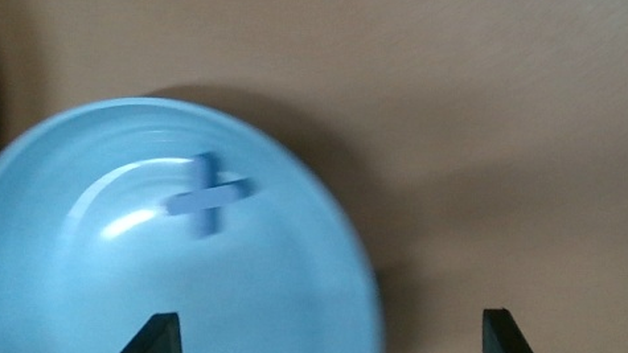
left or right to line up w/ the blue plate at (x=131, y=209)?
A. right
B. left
B
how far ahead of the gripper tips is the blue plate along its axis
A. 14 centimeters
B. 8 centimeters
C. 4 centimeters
B
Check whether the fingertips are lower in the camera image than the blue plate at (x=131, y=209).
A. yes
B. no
A
